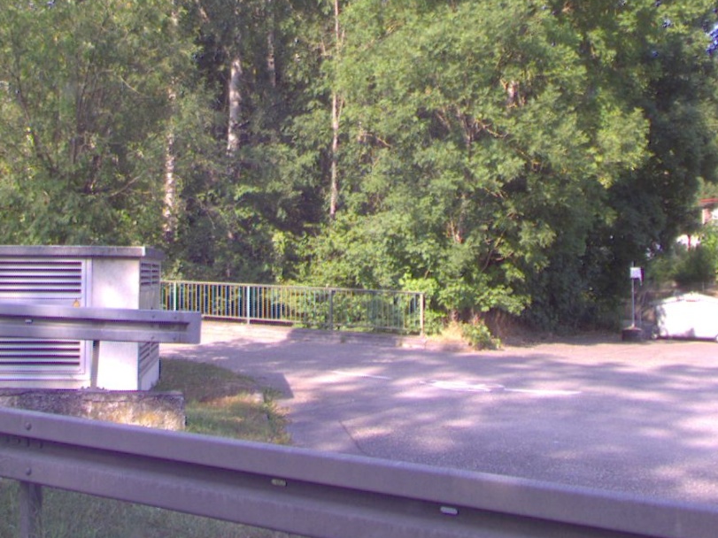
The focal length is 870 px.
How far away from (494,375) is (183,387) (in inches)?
252

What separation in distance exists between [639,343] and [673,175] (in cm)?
677

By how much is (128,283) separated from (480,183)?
1199 cm

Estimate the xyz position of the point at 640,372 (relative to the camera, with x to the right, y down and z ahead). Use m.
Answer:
(5.26, 1.88, 17.26)

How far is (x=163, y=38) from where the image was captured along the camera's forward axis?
13.1 m

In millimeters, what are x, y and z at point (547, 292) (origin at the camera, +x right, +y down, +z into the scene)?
(5280, 614, 25547)

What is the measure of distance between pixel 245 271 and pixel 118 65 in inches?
734

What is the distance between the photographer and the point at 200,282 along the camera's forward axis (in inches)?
906

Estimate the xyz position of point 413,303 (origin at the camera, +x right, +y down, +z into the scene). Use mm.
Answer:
(1293, 781, 21534)

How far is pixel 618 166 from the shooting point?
20.9 m

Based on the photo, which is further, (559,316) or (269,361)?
(559,316)

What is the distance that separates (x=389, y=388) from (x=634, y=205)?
1557cm

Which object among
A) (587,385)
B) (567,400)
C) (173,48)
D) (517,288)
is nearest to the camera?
(173,48)

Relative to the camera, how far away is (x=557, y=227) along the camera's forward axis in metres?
22.0

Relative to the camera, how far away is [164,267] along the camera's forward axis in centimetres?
1336

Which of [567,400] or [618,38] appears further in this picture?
[618,38]

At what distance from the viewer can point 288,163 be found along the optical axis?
98.8ft

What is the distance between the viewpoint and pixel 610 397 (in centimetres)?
1385

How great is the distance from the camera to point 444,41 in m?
18.2

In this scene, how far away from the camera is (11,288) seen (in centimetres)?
956

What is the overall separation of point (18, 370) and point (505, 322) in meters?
15.5

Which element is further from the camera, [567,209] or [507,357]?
[567,209]

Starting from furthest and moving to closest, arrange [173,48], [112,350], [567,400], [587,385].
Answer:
[587,385], [567,400], [173,48], [112,350]
